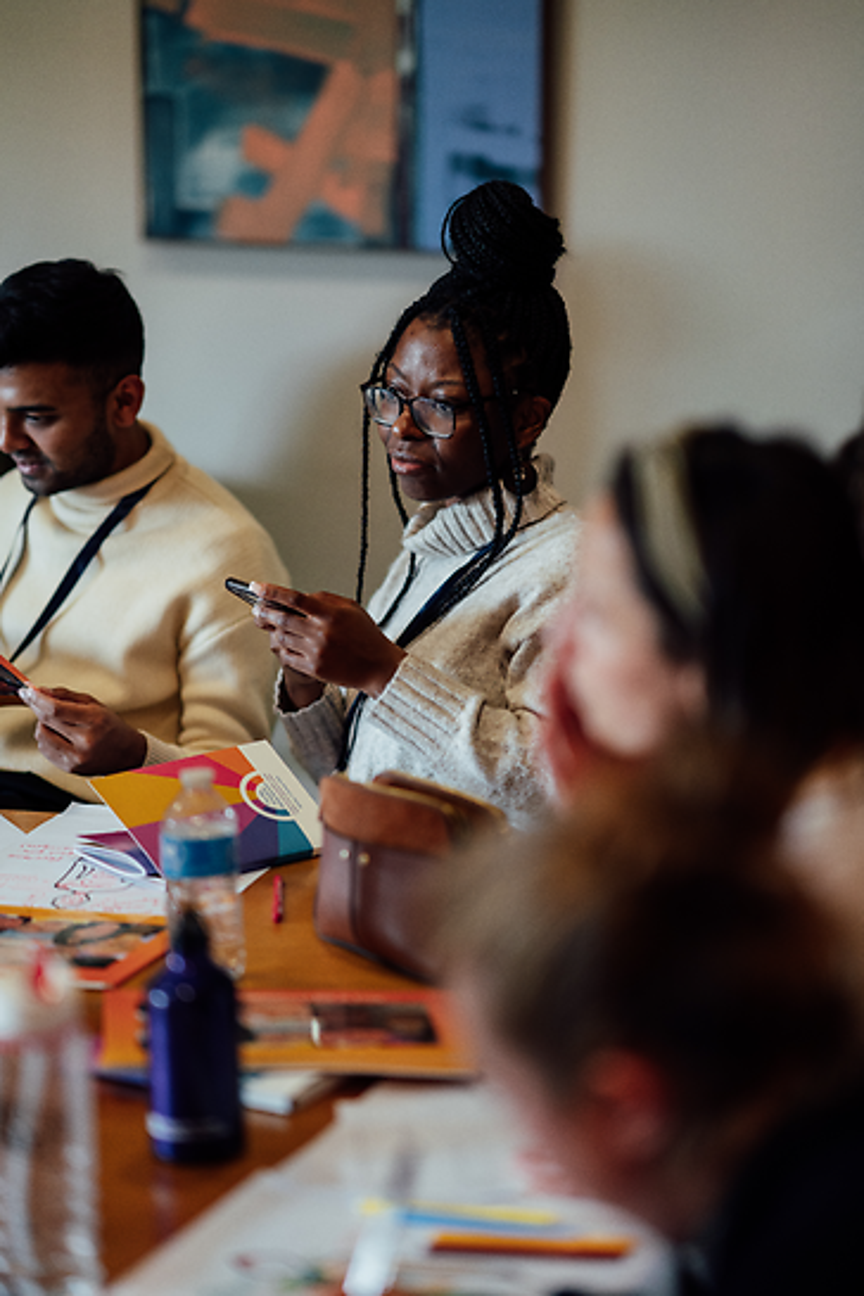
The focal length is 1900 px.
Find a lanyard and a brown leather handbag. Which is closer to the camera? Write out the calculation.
Lanyard: at (409, 637), depth ≈ 250.5 cm
Brown leather handbag: at (388, 862), depth ≈ 181.5 cm
Compare the depths: 181.5 < 250.5
Closer: brown leather handbag
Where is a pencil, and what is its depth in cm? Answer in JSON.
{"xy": [535, 1247], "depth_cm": 140.7}
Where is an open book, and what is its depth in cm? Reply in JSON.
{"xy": [240, 789], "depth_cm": 222.8}
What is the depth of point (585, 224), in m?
2.992
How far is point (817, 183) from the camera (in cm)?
290.8
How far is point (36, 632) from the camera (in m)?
2.942
